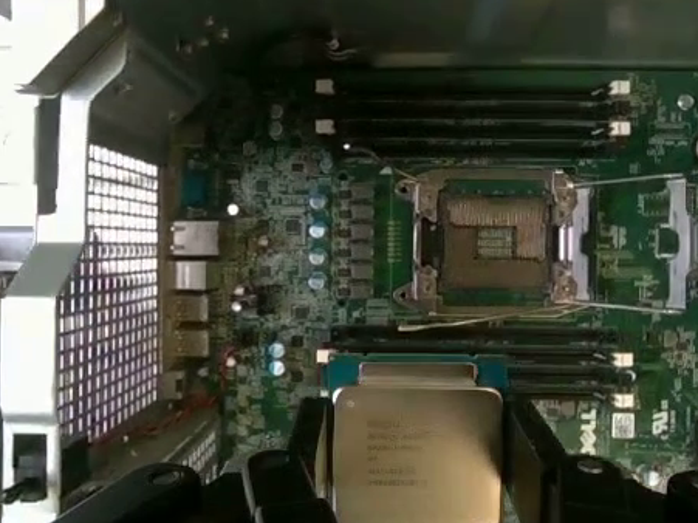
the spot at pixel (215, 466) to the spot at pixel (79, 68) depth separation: 12.9 centimetres.
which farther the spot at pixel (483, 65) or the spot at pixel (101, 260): The spot at pixel (483, 65).
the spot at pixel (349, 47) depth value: 30.0 centimetres.
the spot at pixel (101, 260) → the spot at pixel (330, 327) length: 13.5 centimetres.
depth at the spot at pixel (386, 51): 30.1 centimetres.
